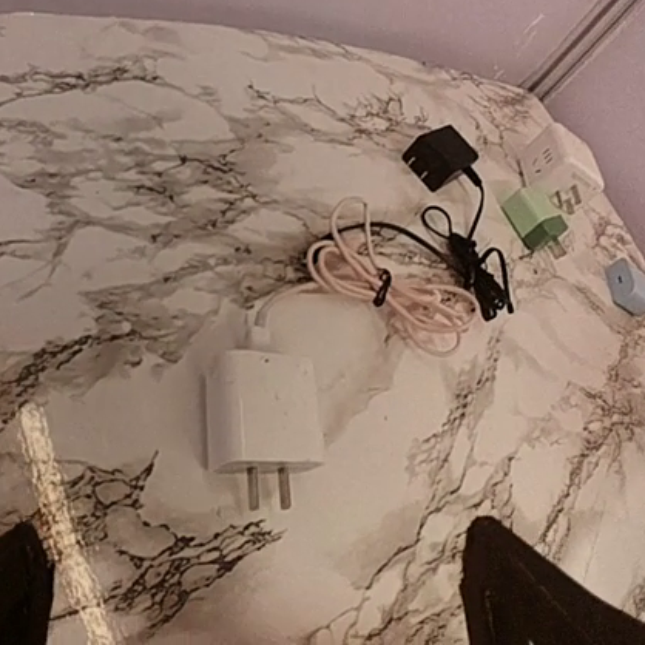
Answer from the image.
Am I supposed to move up or down in my camera frame to point at the black adapter at x=437, y=155?
A. down B. up

B. up

In a straight line, how far is the white charger plug at x=263, y=412 from the fingertips?
A. 4 cm B. 6 cm C. 3 cm D. 9 cm

D. 9 cm

how far do I still have to push forward to be even with the black adapter at x=437, y=155
A. 28 cm B. 44 cm

A. 28 cm

Should you shift left or right to be lined up with the black adapter at x=437, y=155?
A. left B. right

B. right

